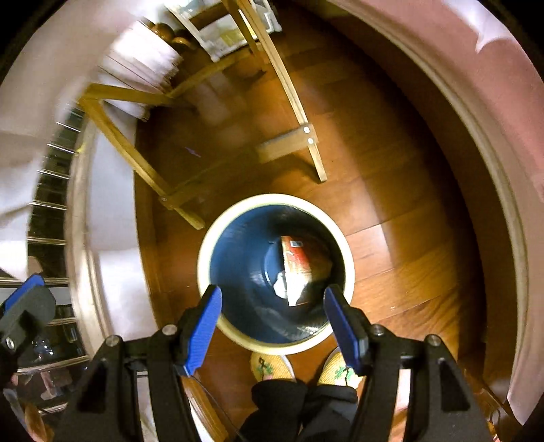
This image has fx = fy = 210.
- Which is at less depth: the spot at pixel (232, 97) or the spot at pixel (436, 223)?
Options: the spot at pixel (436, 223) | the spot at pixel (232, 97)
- the spot at pixel (436, 223)
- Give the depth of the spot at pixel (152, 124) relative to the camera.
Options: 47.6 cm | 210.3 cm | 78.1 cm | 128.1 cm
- 78.1 cm
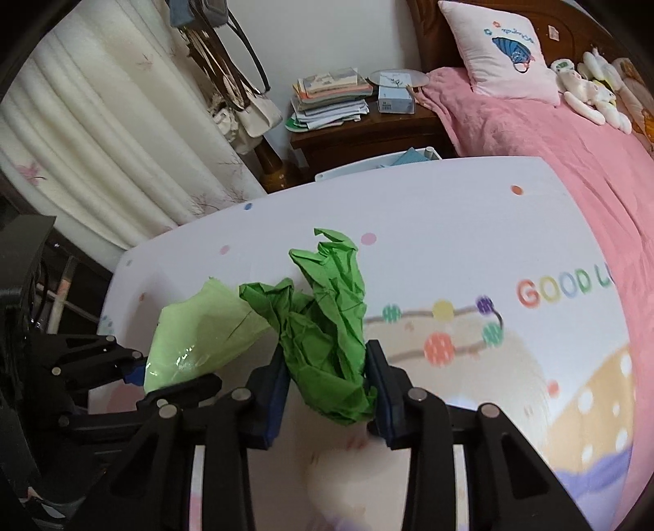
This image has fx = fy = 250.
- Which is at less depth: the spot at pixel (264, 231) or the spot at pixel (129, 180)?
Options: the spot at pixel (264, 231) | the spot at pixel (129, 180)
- the spot at pixel (264, 231)
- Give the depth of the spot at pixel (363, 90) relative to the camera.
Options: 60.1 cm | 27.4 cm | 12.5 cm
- 60.1 cm
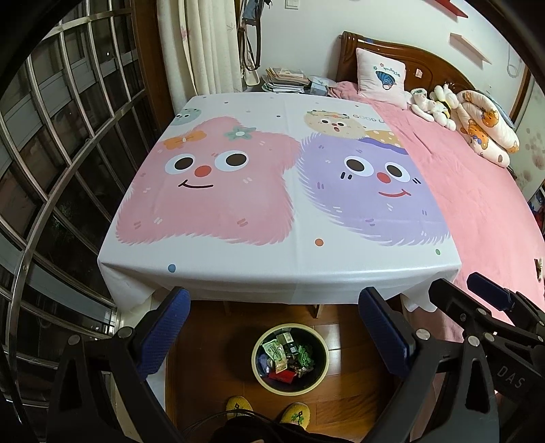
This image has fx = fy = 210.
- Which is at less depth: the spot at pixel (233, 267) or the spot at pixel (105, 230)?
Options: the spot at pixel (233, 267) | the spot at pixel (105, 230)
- the spot at pixel (233, 267)
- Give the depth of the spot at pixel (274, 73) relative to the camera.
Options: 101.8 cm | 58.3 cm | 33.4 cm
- 101.8 cm
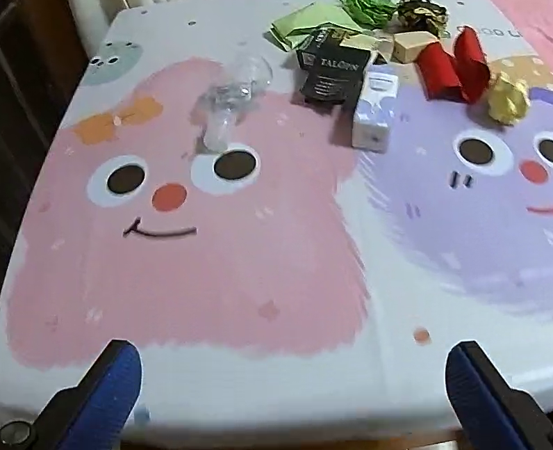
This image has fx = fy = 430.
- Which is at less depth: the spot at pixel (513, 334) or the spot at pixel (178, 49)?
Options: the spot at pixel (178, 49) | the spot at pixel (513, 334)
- the spot at pixel (513, 334)
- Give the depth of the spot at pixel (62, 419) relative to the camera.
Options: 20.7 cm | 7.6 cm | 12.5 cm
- 7.6 cm
